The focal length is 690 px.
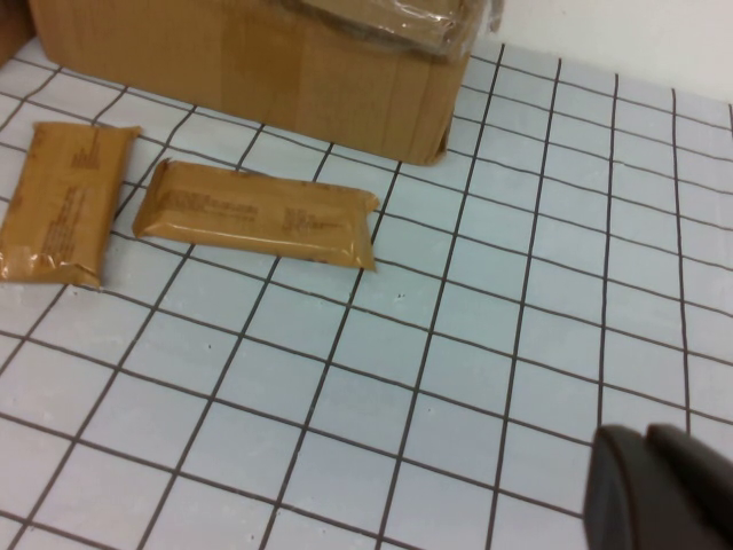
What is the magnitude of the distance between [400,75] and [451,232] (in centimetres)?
10.0

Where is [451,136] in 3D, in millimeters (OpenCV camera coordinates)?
(62, -109, 494)

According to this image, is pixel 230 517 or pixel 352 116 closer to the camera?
pixel 230 517

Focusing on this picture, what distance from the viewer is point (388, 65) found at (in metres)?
0.406

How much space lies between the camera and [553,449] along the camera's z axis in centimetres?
35.1

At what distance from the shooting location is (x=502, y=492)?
33.3 cm

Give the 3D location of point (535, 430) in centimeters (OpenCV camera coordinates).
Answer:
(8.7, 7.2, 35.7)

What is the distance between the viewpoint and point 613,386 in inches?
14.98

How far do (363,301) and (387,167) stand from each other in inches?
4.53

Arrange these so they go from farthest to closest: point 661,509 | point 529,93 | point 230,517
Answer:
1. point 529,93
2. point 230,517
3. point 661,509

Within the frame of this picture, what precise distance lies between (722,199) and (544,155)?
0.418 ft

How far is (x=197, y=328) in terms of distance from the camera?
0.365 m

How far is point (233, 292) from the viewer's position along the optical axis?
382mm

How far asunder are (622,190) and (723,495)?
426mm

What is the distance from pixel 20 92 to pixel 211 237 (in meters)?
0.182

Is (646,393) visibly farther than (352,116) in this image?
No

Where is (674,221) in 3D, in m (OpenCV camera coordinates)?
(0.208, -0.046, 0.471)

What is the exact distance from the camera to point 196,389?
1.127ft

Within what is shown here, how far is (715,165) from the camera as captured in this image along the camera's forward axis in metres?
0.516

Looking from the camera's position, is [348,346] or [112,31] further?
[112,31]

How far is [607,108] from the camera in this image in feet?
1.778

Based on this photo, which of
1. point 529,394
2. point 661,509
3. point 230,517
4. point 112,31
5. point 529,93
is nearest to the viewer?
point 661,509

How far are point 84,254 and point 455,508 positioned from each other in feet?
0.736
